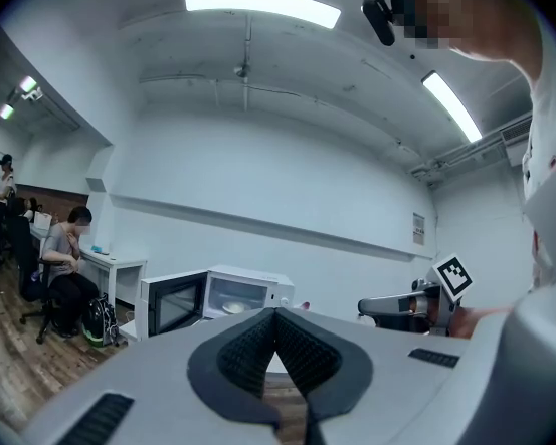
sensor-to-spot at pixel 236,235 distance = 1.76 m
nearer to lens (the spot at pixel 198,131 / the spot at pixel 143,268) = the spot at pixel 143,268
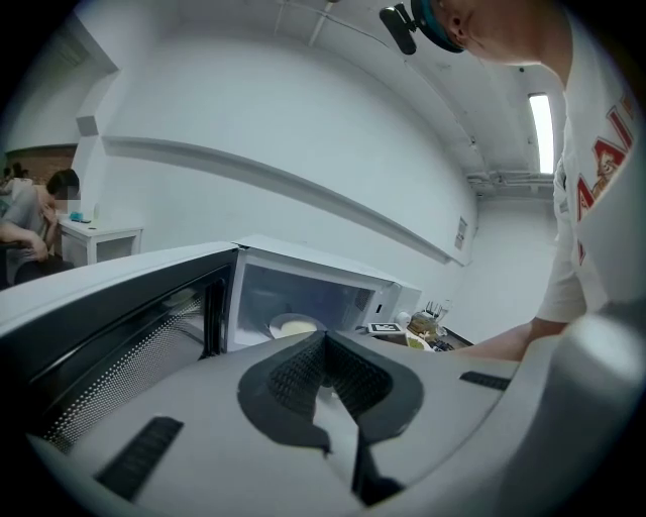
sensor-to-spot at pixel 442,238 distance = 1.93 m
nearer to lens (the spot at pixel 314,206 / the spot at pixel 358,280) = the spot at pixel 358,280
